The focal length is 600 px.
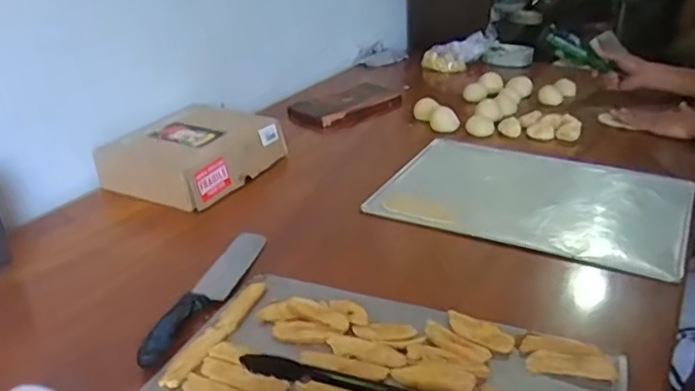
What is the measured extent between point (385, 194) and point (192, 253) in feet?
1.054

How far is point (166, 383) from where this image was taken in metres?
0.610

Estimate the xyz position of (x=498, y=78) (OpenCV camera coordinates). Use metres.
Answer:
(0.365, -0.284, 1.474)

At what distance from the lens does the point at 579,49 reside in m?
1.413

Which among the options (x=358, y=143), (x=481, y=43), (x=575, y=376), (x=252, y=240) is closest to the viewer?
(x=575, y=376)

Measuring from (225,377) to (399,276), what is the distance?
0.996ft

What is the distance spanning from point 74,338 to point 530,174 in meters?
0.775

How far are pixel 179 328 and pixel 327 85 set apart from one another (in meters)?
1.138

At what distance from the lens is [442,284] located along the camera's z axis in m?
0.793

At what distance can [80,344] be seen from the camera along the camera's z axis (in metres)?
0.890

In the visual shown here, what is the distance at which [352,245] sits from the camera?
2.857 feet

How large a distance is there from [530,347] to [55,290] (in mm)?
675

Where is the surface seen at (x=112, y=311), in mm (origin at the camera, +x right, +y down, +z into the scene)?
(-360, 177, 914)

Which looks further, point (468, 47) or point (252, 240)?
point (468, 47)

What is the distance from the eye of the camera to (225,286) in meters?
0.758

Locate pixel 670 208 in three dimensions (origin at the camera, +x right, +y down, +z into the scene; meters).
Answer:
(0.486, 0.020, 0.913)

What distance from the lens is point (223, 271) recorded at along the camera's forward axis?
0.787 meters

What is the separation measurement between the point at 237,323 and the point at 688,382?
104.7 centimetres

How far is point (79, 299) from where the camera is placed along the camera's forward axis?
90.1 centimetres

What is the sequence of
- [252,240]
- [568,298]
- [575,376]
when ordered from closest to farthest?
[575,376] → [568,298] → [252,240]

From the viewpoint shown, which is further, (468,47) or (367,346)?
(468,47)

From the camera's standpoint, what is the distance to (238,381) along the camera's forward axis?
609mm

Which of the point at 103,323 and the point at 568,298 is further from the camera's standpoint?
the point at 103,323
